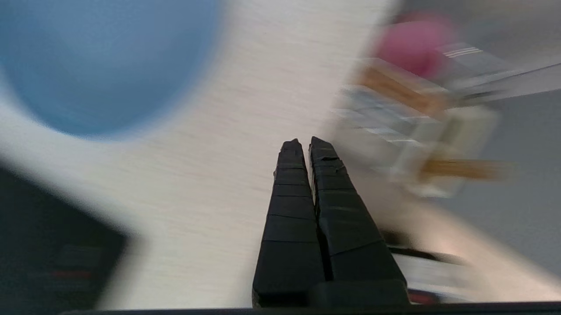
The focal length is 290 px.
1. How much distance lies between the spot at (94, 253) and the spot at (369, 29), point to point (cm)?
30.2 cm
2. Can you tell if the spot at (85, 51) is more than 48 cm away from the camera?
No
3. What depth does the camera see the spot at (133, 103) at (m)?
0.229 m
